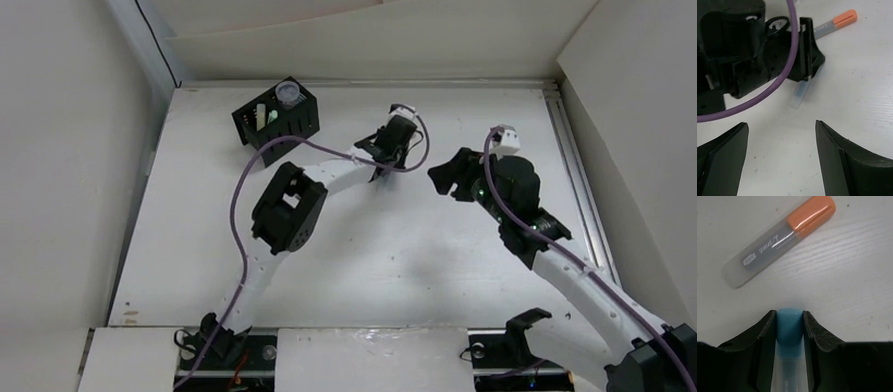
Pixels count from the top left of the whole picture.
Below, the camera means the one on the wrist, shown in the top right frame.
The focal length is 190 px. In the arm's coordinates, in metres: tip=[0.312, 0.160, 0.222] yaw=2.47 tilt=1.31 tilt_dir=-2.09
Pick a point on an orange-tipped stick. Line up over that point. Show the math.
Orange-tipped stick: pixel (836, 23)
Spot straight below the gripper: (846, 152)
Gap right in the image ≈ 0.021 m (measured parallel to the ground, though from here the point appears left of the landing spot)
Gap up in the image ≈ 0.247 m
Image right, in the arm's axes = (cos(yaw), sin(yaw)) = (cos(2.47), sin(2.47)) = (-0.783, 0.622)
Image up, in the arm's axes = (-sin(yaw), cos(yaw)) = (-0.622, -0.783)
Move = gap right × image right + gap up × image up = 0.021 × (-0.783, 0.622) + 0.247 × (-0.622, -0.783) = (-0.170, -0.180) m
Target = tip + move = (0.312, 0.160) + (-0.170, -0.180) = (0.142, -0.020) m
Length of the move = √((-0.170)² + (-0.180)²) = 0.248 m
Already lined up (within 0.02 m)? 0.248 ≥ 0.02, so no
